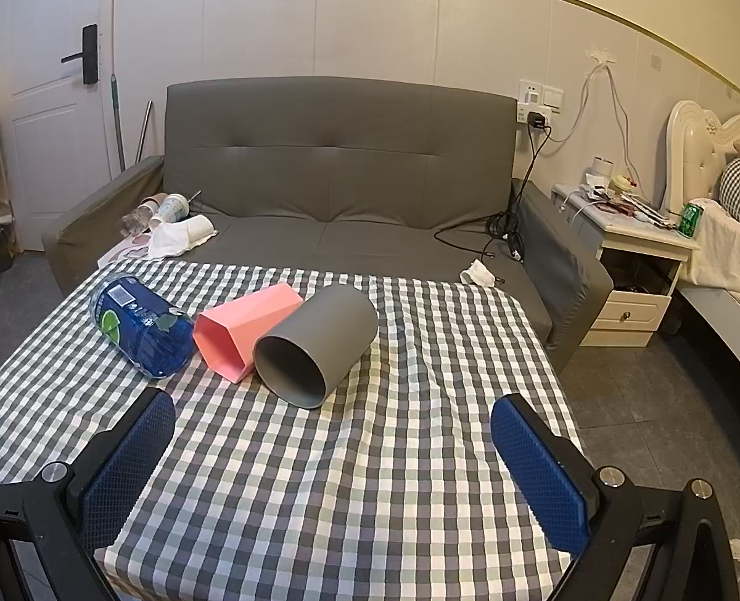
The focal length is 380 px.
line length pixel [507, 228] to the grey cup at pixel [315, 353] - 40 inches
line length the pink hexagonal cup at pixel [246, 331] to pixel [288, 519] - 6 inches
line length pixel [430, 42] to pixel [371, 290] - 39 inches
